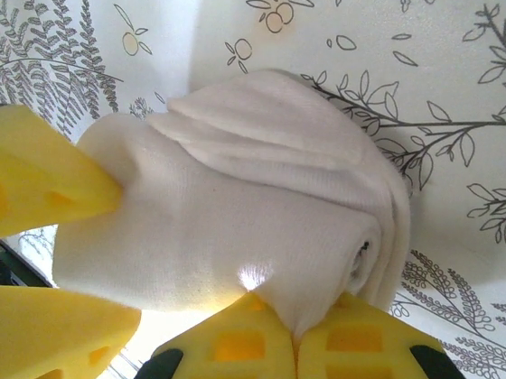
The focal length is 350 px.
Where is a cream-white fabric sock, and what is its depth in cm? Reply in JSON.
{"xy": [257, 190], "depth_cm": 8.8}
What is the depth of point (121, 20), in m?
0.122
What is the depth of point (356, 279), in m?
0.082
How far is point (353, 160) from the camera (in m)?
0.079
